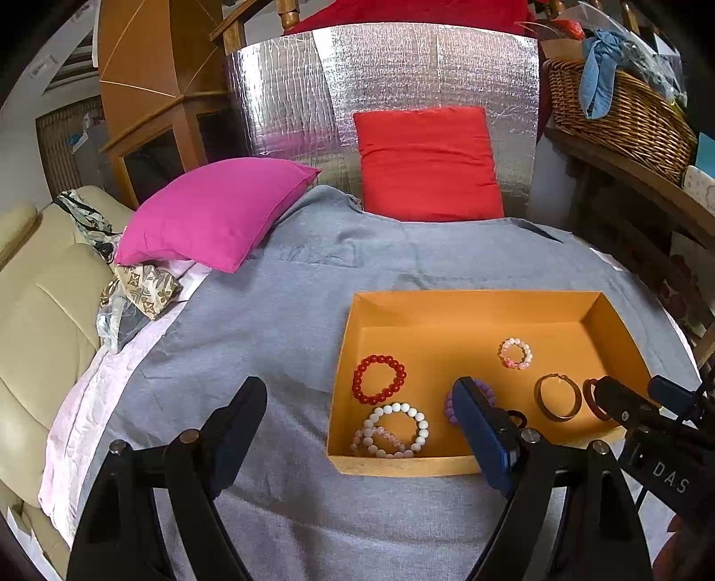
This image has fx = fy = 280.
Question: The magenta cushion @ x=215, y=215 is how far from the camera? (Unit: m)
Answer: 0.384 m

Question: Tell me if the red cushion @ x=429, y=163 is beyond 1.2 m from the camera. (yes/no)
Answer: no

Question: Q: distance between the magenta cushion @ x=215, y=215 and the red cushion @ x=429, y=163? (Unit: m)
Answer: 0.562 m

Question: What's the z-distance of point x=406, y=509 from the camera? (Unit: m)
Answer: 0.197 m

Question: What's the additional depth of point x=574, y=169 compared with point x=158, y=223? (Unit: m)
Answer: 0.301 m

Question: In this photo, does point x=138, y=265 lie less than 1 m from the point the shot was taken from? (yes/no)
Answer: yes

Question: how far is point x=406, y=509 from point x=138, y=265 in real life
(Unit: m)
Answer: 0.672 m

